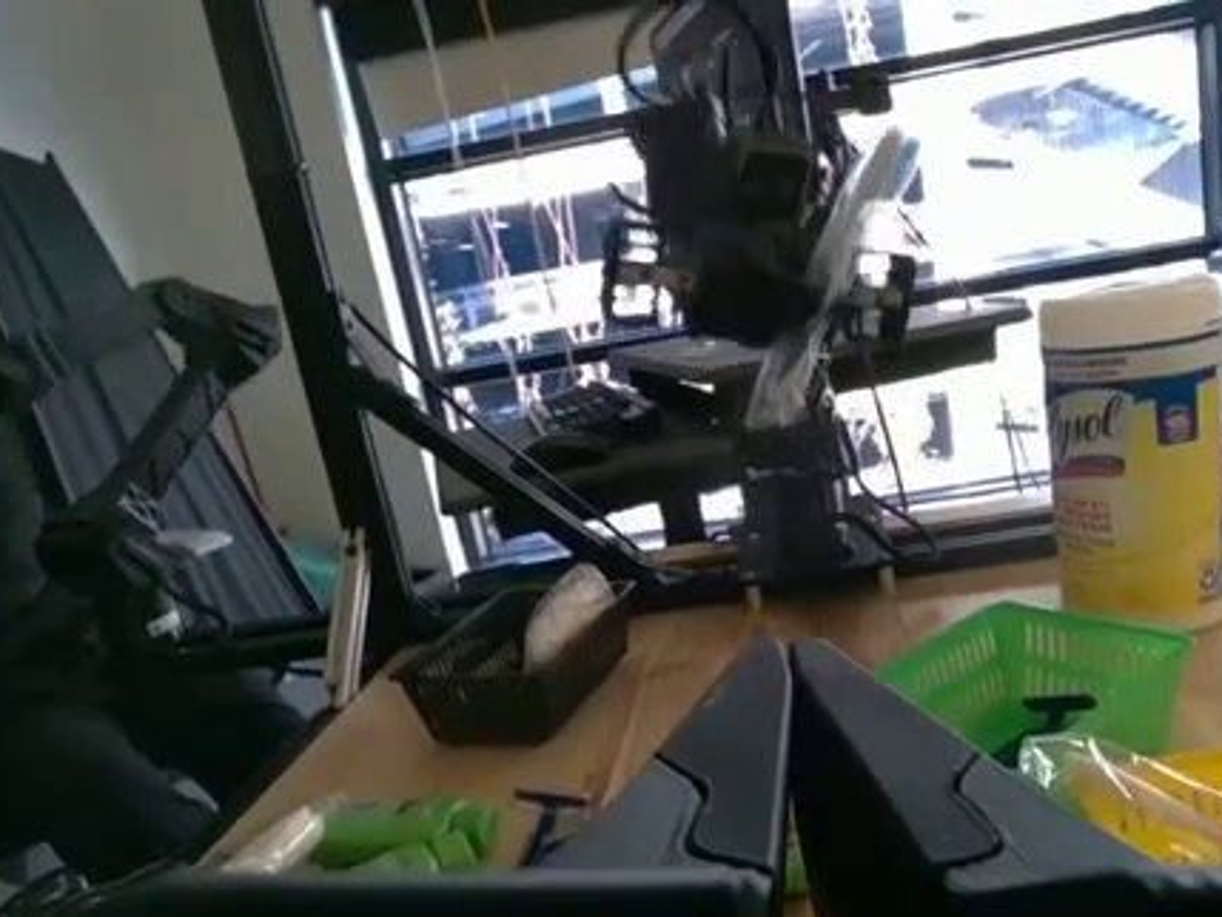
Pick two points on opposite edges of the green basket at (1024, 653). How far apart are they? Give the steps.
Physical size ≈ 13.0 cm
Opposite edges: (895, 659), (1173, 708)
Size in pixels = √((1173 − 895)² + (708 − 659)²) = 282 px
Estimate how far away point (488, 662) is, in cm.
64.7
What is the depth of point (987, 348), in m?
1.202
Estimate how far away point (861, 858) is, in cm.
7.3
